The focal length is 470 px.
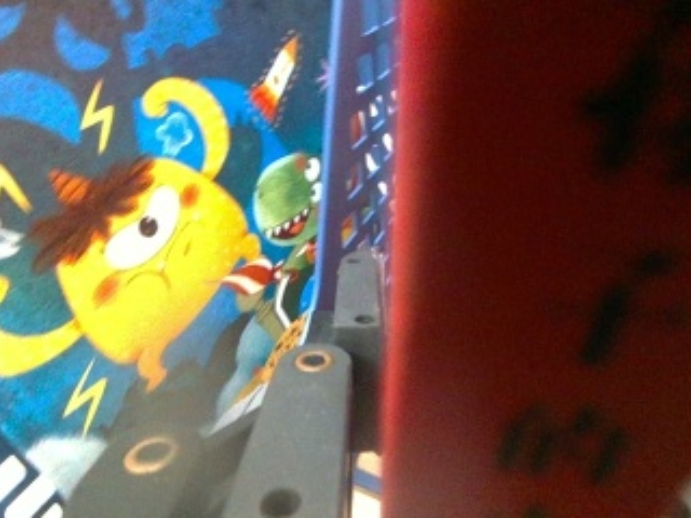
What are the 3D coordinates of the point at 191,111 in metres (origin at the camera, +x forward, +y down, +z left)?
(0.185, -0.058, 0.060)

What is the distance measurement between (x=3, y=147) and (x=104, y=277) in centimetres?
5.1

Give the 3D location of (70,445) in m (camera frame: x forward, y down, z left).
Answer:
(0.172, 0.067, 0.098)

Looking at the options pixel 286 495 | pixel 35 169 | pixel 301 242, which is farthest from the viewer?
pixel 301 242

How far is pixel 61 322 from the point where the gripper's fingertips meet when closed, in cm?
12.1

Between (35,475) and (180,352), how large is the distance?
6.5 cm

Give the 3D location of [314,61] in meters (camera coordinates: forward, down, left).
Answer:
(0.234, -0.099, 0.015)

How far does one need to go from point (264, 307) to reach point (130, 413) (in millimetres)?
77

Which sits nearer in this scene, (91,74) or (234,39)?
(91,74)

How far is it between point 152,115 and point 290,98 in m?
0.074

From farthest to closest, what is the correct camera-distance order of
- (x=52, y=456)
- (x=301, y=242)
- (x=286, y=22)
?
(x=301, y=242) → (x=286, y=22) → (x=52, y=456)

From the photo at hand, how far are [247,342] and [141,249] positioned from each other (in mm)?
78

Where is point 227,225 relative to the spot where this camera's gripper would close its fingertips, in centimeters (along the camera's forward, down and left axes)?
(10.0, -2.1, 6.6)

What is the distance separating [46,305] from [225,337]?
0.082m

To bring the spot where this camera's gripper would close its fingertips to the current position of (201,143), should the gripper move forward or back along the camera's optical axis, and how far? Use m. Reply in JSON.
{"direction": "forward", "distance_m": 0.080}

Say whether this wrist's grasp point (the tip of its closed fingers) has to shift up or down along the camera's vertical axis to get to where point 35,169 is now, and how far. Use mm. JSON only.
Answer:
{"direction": "up", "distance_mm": 34}

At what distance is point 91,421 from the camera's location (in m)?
0.177

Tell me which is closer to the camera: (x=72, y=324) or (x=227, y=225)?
(x=72, y=324)

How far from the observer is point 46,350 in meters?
0.159

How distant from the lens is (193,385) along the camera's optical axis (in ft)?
0.702

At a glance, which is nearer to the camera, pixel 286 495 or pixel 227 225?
pixel 286 495

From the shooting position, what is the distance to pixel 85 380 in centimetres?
17.2

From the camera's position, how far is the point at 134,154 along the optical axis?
171 millimetres

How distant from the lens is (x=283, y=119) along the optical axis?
22.6cm

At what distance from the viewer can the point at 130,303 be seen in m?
0.181

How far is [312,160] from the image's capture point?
0.249m

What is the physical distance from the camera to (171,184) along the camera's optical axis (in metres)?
0.185
